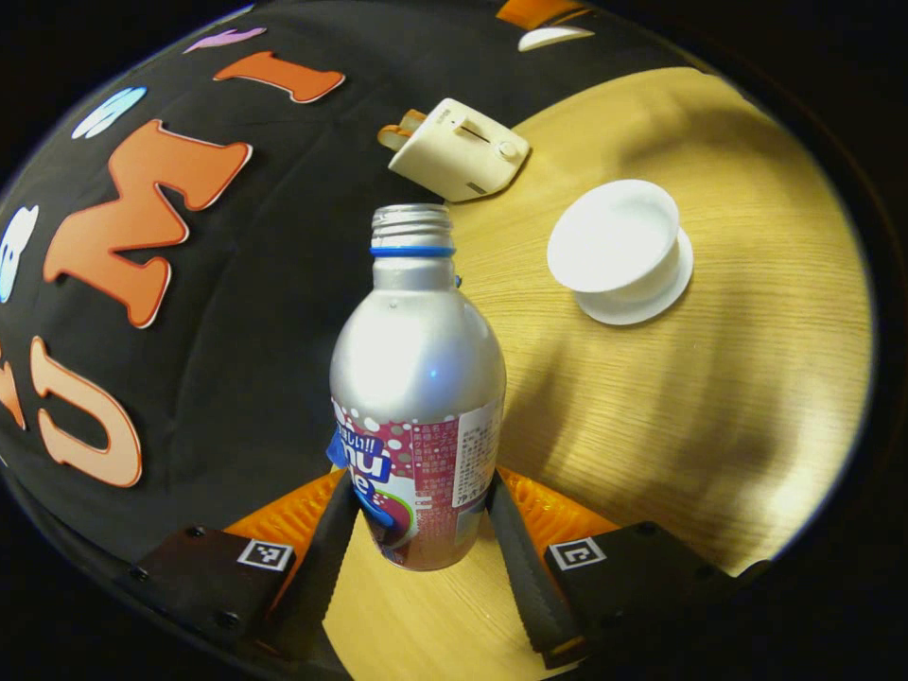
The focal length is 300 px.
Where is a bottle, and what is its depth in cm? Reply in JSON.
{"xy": [416, 362], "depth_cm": 8.1}
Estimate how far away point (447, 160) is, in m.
0.293
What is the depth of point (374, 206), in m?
0.431
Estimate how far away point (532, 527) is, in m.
0.080
